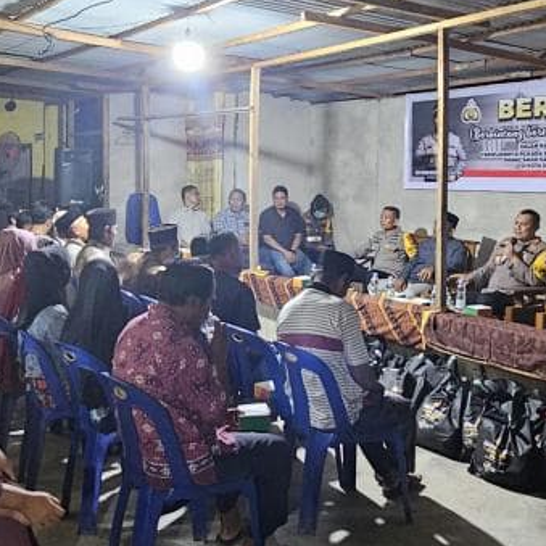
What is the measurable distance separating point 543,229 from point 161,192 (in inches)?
227

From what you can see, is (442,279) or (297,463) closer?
(297,463)

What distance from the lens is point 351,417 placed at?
4.04 metres

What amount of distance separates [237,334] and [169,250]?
1.31m

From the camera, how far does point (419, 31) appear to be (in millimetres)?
6060

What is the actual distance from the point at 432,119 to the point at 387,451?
21.7ft

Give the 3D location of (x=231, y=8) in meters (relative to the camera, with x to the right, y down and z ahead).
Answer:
(-0.37, -2.34, 6.28)

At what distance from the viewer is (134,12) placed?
21.3 ft

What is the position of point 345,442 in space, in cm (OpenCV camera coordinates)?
(39, 91, 412)

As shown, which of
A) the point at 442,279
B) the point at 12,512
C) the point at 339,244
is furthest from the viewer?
the point at 339,244

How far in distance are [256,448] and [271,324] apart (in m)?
4.42

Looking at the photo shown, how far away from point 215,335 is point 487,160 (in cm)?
615

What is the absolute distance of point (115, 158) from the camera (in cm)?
1151

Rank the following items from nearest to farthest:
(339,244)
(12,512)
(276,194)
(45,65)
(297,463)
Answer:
(12,512)
(297,463)
(45,65)
(276,194)
(339,244)

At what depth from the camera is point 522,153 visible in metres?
8.92

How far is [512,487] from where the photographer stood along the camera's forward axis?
15.2ft

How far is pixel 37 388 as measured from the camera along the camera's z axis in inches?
166

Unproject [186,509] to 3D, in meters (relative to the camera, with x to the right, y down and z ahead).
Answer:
(-0.48, 1.30, 4.19)

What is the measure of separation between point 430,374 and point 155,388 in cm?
283

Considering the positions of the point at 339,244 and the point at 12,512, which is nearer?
the point at 12,512

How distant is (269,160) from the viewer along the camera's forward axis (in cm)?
1225

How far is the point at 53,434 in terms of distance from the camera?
5.42 m
